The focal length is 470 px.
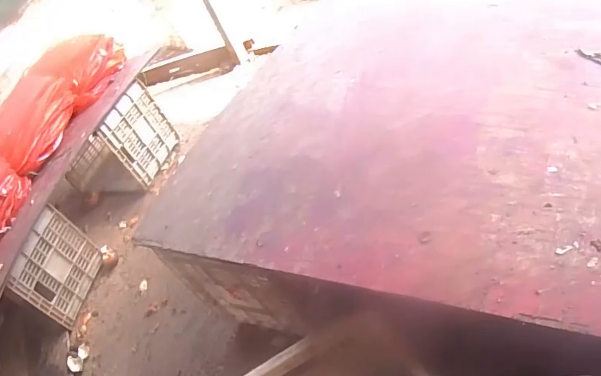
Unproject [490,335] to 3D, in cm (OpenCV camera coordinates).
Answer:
(34.9, 26.8, 78.5)

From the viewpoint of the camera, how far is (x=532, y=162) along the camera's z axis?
63.6cm

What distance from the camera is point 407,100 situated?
842 mm

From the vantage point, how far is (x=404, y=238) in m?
0.626

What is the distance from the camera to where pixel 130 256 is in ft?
4.876

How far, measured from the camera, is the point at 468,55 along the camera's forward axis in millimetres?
885

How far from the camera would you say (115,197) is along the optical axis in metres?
1.722

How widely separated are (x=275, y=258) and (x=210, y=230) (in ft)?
0.522

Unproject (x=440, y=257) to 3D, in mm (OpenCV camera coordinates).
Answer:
(180, 89, 584)

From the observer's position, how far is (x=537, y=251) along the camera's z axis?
53.3 cm

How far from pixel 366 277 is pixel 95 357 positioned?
1041 mm

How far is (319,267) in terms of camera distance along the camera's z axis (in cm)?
65.2

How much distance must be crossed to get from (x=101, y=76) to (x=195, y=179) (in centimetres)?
99.6

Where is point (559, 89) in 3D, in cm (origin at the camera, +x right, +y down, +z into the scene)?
(43.8, -20.0, 74.0)

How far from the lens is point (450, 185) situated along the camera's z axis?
66.3 cm

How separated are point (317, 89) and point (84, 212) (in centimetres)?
125.7

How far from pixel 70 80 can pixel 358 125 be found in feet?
4.134
